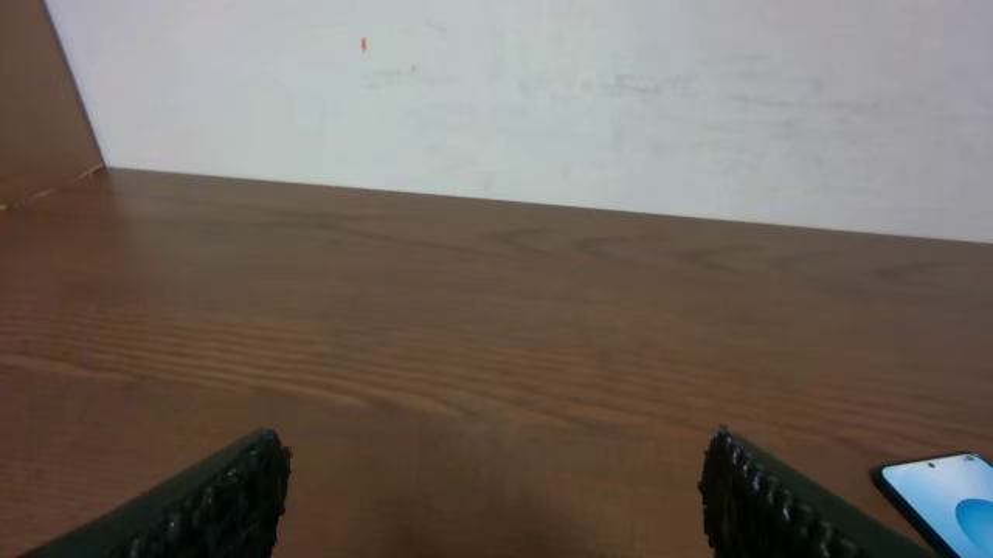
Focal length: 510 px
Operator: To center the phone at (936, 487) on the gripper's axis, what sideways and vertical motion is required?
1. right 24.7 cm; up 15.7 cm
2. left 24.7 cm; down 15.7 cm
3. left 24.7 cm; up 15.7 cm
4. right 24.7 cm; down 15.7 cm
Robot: 4
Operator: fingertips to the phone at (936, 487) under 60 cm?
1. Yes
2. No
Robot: 1
